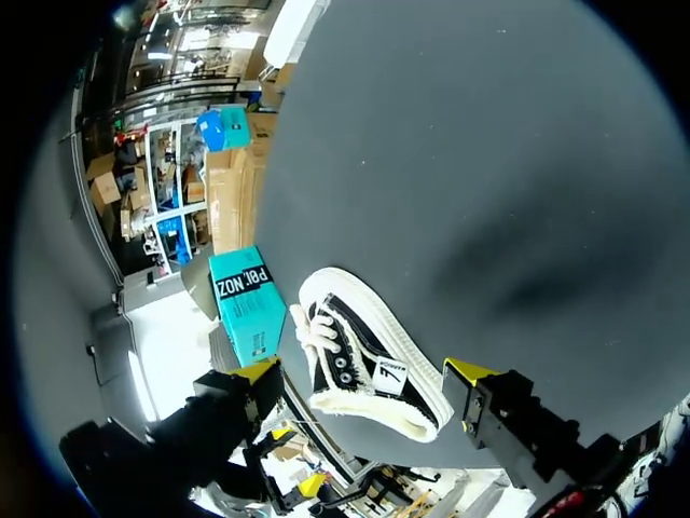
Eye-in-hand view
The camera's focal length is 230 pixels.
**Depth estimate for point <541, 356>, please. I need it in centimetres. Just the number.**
13.3

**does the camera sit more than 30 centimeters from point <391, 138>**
no

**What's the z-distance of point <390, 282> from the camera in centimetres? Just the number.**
24.6

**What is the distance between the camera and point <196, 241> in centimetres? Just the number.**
248.5

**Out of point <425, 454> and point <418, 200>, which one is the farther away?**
point <425, 454>

